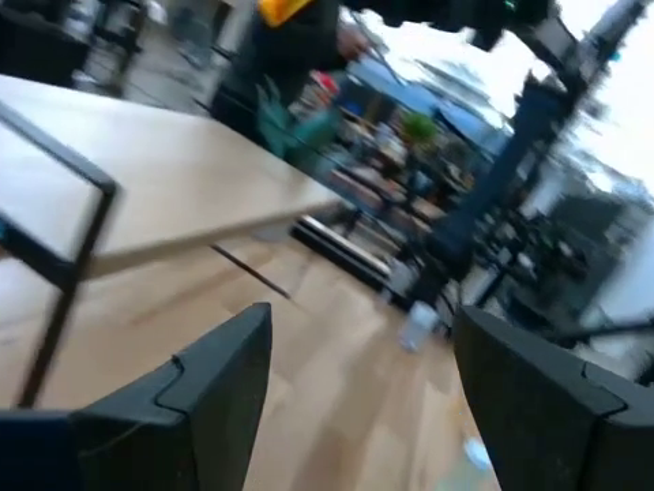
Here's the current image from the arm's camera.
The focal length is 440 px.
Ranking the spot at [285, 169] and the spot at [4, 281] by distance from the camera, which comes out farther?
the spot at [285, 169]
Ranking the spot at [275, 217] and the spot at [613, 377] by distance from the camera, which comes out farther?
the spot at [275, 217]
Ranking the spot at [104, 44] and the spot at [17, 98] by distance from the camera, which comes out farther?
the spot at [104, 44]
